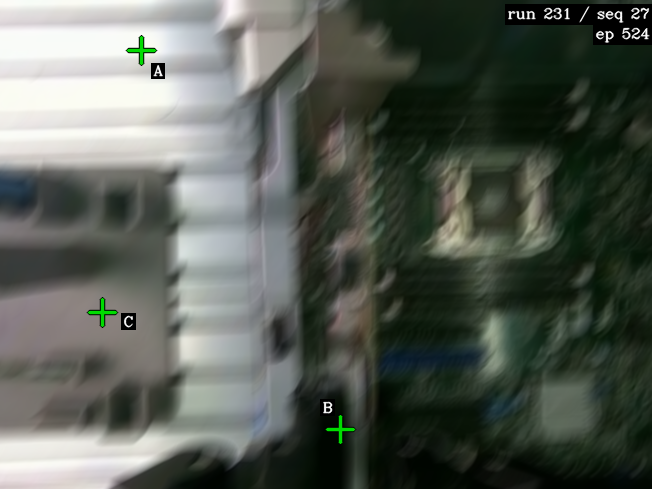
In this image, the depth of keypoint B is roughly 131mm.
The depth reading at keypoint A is 380mm.
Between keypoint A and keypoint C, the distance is 205mm.
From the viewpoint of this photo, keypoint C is 374mm away.
